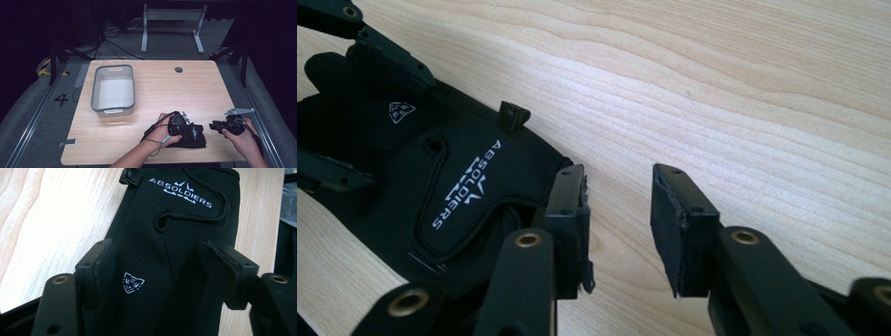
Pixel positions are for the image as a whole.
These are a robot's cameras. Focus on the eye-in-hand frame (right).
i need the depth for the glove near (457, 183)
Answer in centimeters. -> 15.7
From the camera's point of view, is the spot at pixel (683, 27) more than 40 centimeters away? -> No.
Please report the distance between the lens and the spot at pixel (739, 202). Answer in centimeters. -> 15.3
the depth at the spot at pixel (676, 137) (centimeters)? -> 17.1
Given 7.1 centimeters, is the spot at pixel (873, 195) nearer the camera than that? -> No.
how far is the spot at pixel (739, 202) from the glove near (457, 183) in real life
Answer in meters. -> 0.145
